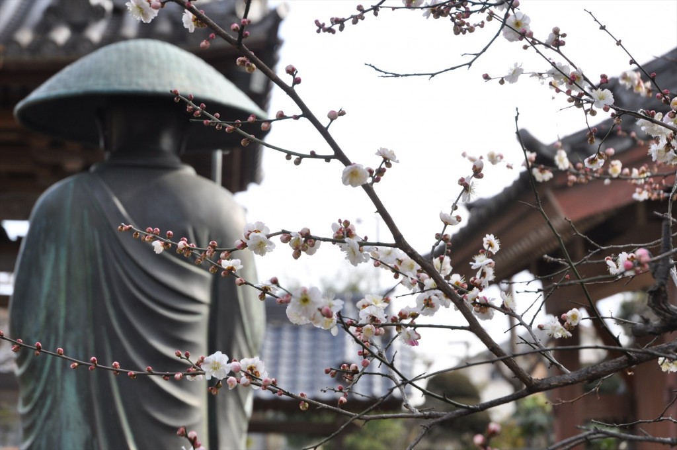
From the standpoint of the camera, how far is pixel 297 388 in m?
8.37

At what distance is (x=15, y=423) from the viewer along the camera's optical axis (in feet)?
48.0

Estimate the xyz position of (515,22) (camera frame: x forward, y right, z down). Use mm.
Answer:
(2039, 459, -526)

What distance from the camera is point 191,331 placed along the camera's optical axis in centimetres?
340

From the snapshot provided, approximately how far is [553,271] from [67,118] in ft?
11.0

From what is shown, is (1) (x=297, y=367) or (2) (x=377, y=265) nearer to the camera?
(2) (x=377, y=265)

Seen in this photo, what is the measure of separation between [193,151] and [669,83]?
262cm

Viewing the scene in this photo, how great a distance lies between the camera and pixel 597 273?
4980 millimetres

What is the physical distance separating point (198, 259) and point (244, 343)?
1.92m

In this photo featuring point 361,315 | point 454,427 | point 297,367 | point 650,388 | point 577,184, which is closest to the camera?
point 361,315

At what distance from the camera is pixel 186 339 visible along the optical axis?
3.36 meters

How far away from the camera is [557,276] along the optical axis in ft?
16.9

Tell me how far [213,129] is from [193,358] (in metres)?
1.42

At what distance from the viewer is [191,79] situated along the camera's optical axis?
362cm

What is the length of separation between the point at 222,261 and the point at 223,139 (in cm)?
255

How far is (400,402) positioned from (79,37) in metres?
3.99

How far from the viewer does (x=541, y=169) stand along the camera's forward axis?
331 centimetres

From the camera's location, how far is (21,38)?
4.95 m

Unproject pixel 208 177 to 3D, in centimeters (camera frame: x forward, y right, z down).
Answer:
(633, -105, -38)

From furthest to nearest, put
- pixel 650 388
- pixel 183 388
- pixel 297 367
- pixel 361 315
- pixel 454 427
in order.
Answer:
pixel 454 427 > pixel 297 367 > pixel 650 388 > pixel 183 388 > pixel 361 315

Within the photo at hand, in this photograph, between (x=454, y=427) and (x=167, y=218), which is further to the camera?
(x=454, y=427)

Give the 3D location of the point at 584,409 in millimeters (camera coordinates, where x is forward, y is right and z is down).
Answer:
(5219, 1631, 1223)

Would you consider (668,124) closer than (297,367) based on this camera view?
Yes
